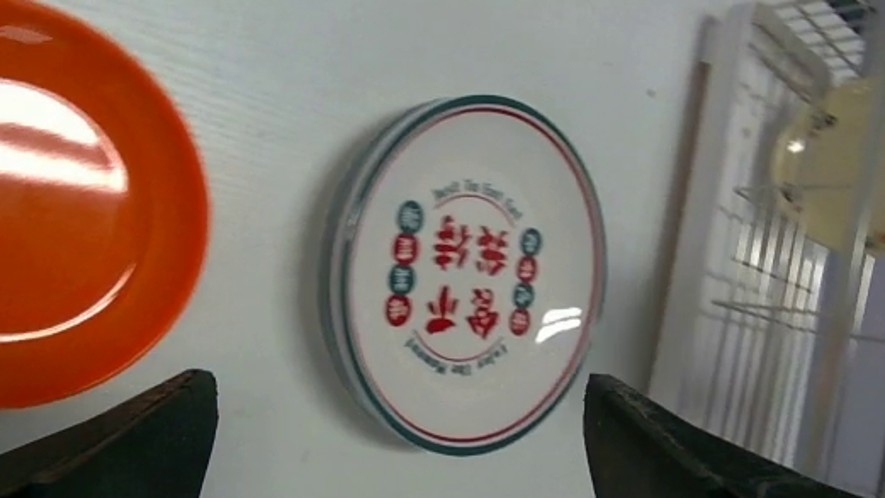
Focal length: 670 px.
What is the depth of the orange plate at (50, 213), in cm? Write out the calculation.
Physical span ≈ 14.6 cm
Opposite edges: (49, 9), (49, 400)
Span in pixels = 400 - 9 = 391 px
Depth = focal length * physical span / span in pixels = 670 * 14.6 / 391 = 25.0 cm
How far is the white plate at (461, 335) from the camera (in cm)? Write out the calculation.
Physical span ≈ 19.3 cm
Opposite edges: (424, 446), (510, 101)
Span in pixels = sqrt((510 - 424)^2 + (446 - 101)^2) = 356 px
Depth = focal length * physical span / span in pixels = 670 * 19.3 / 356 = 36.3 cm
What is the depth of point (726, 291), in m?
0.60
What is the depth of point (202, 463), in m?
0.14
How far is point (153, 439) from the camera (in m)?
0.12
